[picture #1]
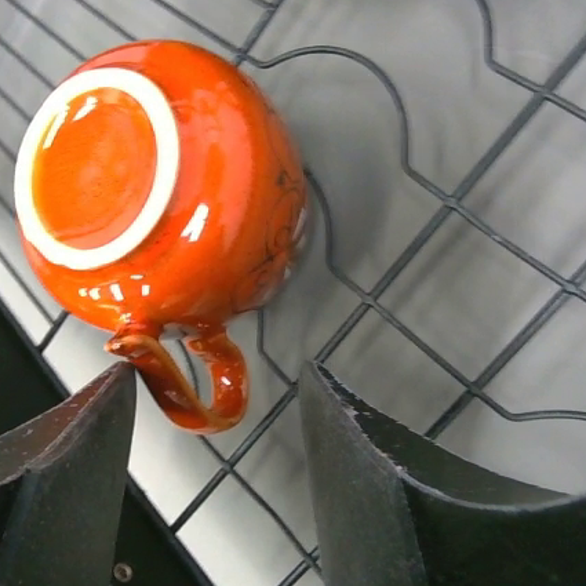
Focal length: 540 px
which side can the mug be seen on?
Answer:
left
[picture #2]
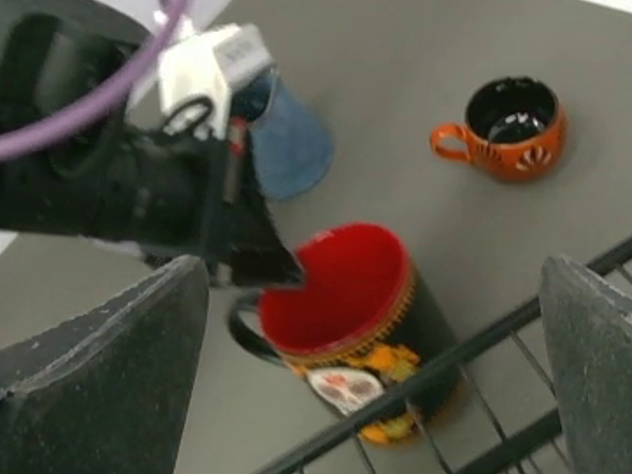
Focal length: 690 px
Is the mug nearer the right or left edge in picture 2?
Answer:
right
